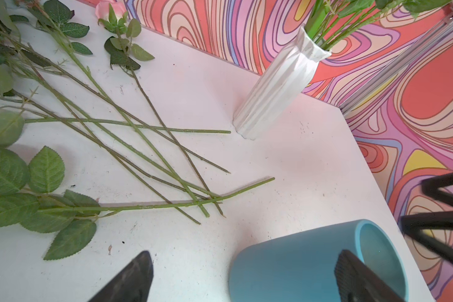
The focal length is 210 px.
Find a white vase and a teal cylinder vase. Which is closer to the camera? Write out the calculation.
White vase: pixel (289, 75), depth ~ 36.8 cm
Teal cylinder vase: pixel (282, 284), depth ~ 23.0 cm
Comparison: 23.0 < 36.8
Closer: teal cylinder vase
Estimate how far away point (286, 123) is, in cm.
62.0
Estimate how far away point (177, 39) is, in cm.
57.7
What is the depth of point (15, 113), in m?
0.27
